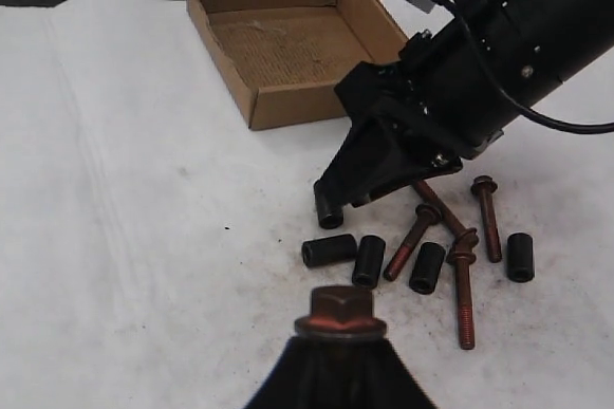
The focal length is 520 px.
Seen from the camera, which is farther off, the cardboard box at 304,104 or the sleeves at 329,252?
The cardboard box
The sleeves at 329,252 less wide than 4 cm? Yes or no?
Yes
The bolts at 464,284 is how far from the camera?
35.4 cm
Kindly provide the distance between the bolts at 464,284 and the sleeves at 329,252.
9.6 cm
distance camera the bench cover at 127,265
31.0 cm
